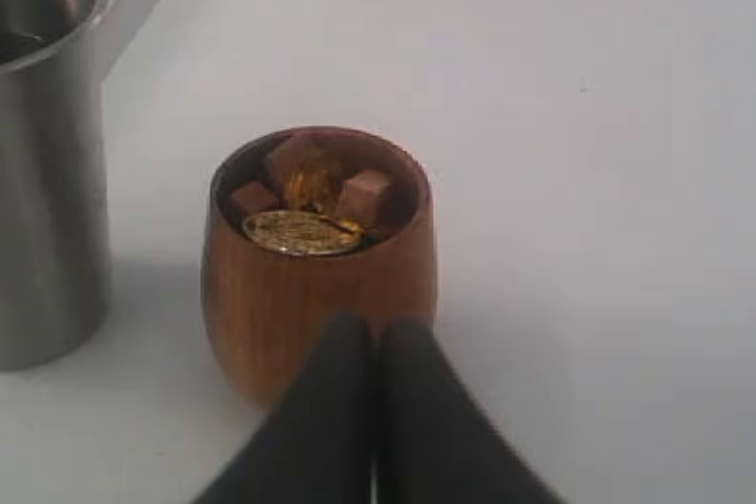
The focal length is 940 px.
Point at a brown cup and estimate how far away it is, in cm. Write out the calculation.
Position in the image: (272, 304)
Edges: (203, 272), (433, 256)
Size in pixels = √((433 - 203)² + (272 - 256)²) = 231 px
Real size ≈ 7.1 cm
Distance = focal length · real size / size in pixels = 940 · 7.1 / 231 = 28.9 cm
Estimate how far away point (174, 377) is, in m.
0.326
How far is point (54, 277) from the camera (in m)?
0.310
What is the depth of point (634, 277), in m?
0.369
